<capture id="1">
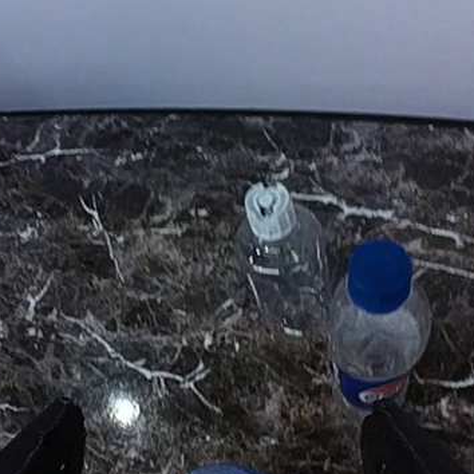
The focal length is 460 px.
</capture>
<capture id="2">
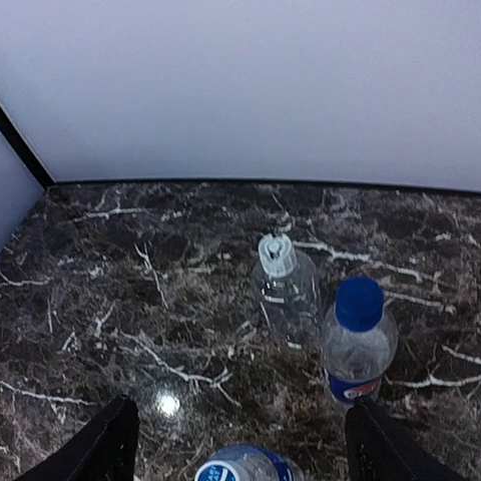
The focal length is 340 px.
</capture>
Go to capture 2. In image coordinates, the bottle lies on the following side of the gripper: right.
